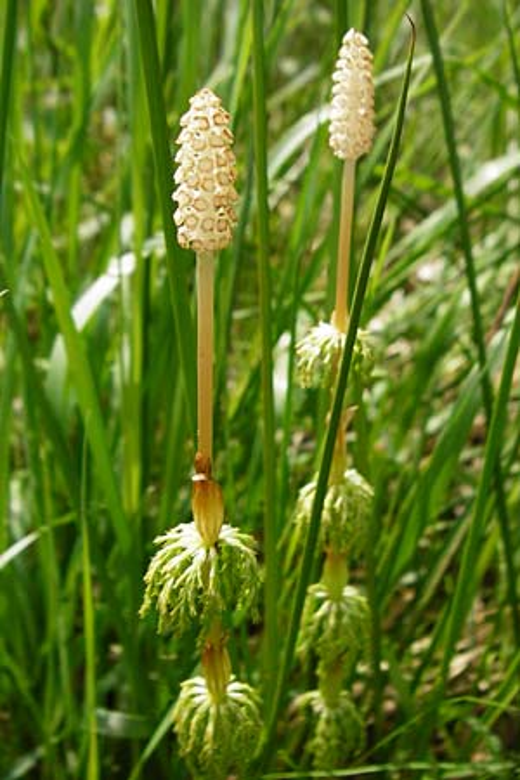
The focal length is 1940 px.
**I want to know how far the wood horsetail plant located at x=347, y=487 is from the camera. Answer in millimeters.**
365 mm

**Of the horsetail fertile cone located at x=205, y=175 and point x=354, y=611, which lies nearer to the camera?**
the horsetail fertile cone located at x=205, y=175

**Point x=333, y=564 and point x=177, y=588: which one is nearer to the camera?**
point x=177, y=588

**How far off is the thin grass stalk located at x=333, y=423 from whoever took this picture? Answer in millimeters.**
313 mm

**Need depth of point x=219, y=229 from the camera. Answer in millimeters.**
289 mm

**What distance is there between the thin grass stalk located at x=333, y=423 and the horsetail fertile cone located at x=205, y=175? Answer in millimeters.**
50 mm

